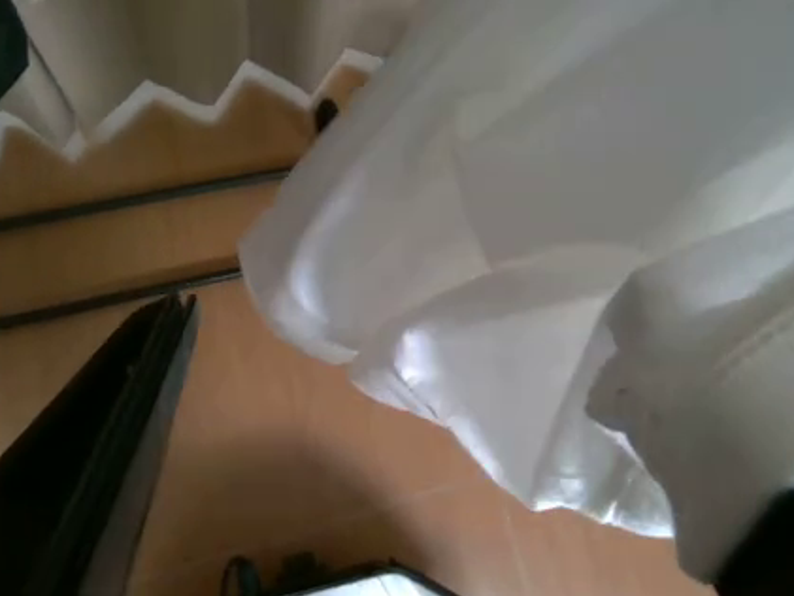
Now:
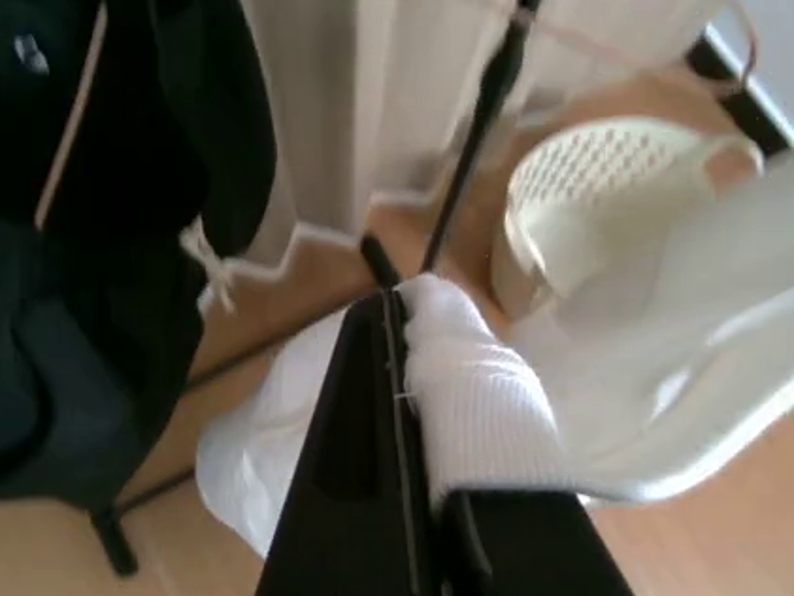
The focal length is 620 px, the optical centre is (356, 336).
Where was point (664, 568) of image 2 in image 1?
[548, 556]
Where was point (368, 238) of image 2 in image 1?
[326, 104]
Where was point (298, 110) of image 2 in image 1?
out of view
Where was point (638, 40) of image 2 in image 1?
out of view
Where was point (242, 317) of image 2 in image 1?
[154, 155]
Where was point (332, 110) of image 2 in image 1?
out of view
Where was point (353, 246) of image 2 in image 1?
[307, 108]
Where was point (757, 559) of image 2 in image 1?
[645, 569]
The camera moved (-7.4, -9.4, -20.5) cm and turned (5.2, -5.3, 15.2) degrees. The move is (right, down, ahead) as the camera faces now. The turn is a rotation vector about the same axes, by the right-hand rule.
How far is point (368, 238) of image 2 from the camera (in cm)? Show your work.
Same point in image 1: (326, 104)
Lens distortion: small
Without the rotation = (326, 104) rotated by (-5.2, 5.3, -15.2) degrees = (332, 174)
Parallax in y = 174 - 238 = -64 px
Pixels from centre = 174 - 336 = -162 px
Depth = (focal length * move down - pixels from centre * move ahead) / parallax = (620 * (-9.4) - (-162) * (-20.5)) / (-64) = (-5828 - 3321) / (-64) = -9149 / (-64) = 143.0 cm
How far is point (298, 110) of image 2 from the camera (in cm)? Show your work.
Same point in image 1: out of view, so can't triangulate
Estimated depth ≈ 98.9 cm
